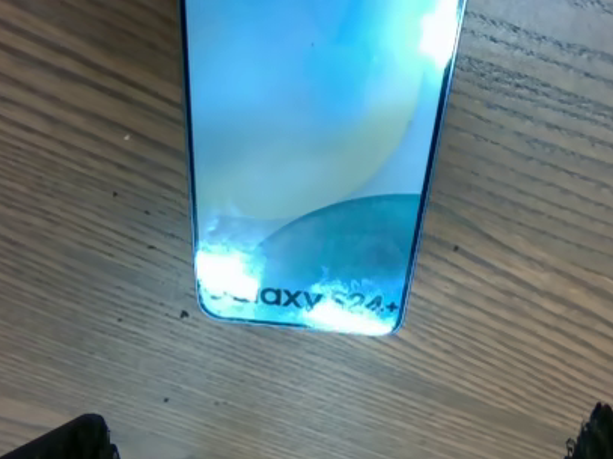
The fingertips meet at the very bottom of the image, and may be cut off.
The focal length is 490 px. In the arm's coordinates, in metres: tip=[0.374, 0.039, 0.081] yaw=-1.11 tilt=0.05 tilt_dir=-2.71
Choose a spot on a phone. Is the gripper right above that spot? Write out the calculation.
Phone: pixel (314, 149)
Where the gripper would land: (350, 255)
Gap right in the picture: about -0.011 m
Gap up in the picture: about 0.036 m
Picture right, in the arm's axes = (cos(yaw), sin(yaw)) = (cos(-1.11), sin(-1.11)) = (0.445, -0.896)
Picture up, in the arm's axes = (-sin(yaw), cos(yaw)) = (0.896, 0.445)
Move = gap right * picture right + gap up * picture up = -0.011 * (0.445, -0.896) + 0.036 * (0.896, 0.445) = (0.027, 0.026) m
Goal = tip + move = (0.374, 0.039) + (0.027, 0.026) = (0.401, 0.065) m
Distance to move = sqrt(0.027^2 + 0.026^2) = 0.037 m
Lined up (within 0.02 m)? 0.037 >= 0.02, so no
